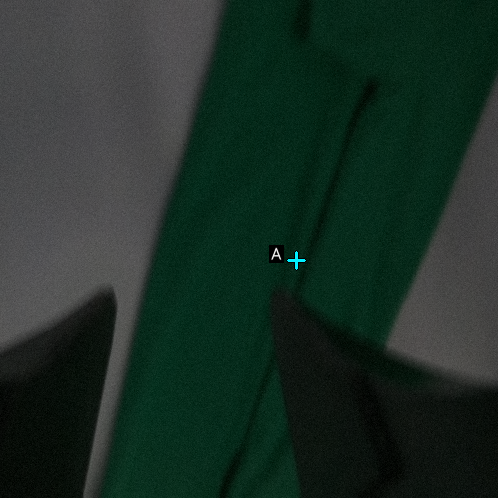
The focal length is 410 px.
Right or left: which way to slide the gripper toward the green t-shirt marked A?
right
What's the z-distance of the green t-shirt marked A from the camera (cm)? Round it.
29
